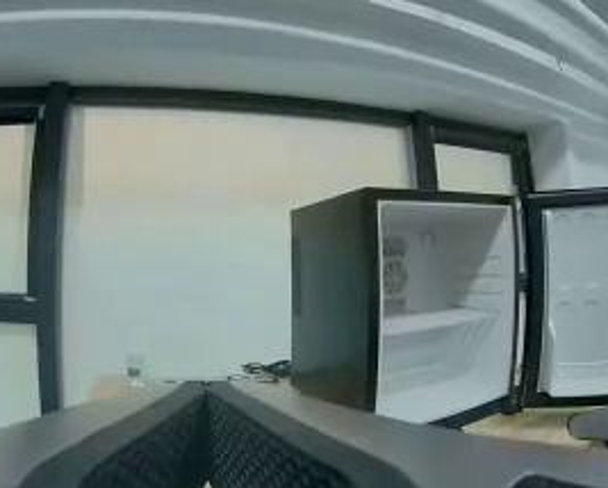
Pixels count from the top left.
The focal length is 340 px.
Question: How much extra distance from the camera does point column 486, row 51 have compared with point column 454, row 7?
(A) 20.3 cm
(B) 33.2 cm
(C) 7.6 cm
(D) 12.4 cm
Answer: B

Question: What is the range offset of point column 249, row 42 behind point column 365, row 336?
(A) 47.6 cm
(B) 15.3 cm
(C) 8.7 cm
(D) 27.0 cm
Answer: A

Question: Along the viewing direction, how far away is point column 481, row 37?
(A) 32.7 cm
(B) 67.9 cm
(C) 141.0 cm
(D) 292.8 cm
Answer: C

Question: From this vantage point, how far off is point column 155, row 188?
(A) 121.4 cm
(B) 57.3 cm
(C) 27.0 cm
(D) 12.8 cm
Answer: A

Question: At what distance from the camera does point column 44, row 12 appear?
(A) 77.2 cm
(B) 169.4 cm
Answer: A

Question: Calculate the distance from point column 486, row 51 to point column 249, row 42.
(A) 62.3 cm
(B) 392.7 cm
(C) 115.1 cm
(D) 212.6 cm
Answer: C

Question: Distance between point column 155, row 188 and point column 44, row 12 please
(A) 151.4 cm
(B) 76.5 cm
Answer: B

